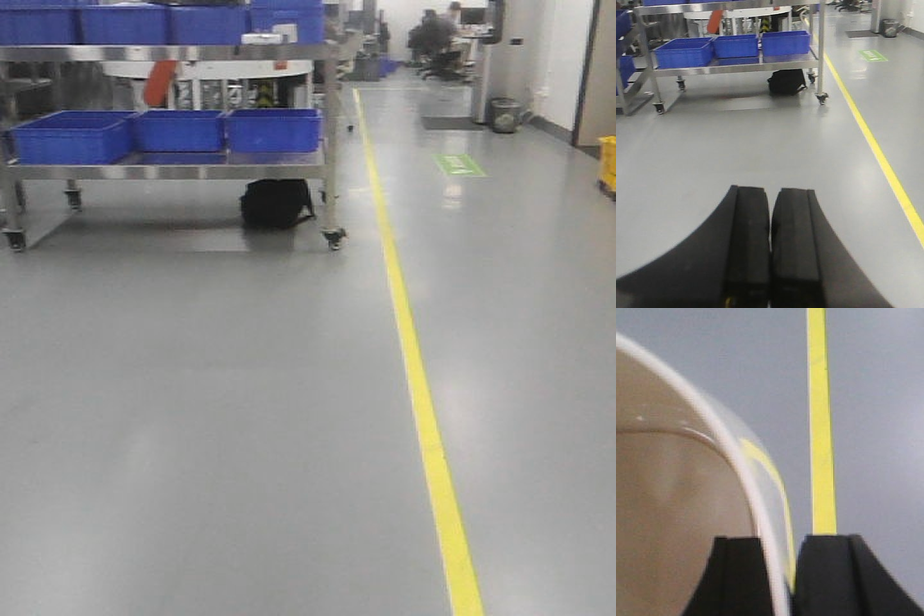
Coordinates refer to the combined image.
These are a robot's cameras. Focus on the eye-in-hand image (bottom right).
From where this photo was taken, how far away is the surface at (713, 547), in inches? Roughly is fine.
5 in
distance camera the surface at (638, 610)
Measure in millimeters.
210 mm
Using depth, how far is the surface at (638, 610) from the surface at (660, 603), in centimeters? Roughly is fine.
1 cm
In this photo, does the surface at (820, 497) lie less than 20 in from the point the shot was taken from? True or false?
false
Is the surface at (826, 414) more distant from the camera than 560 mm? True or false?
true
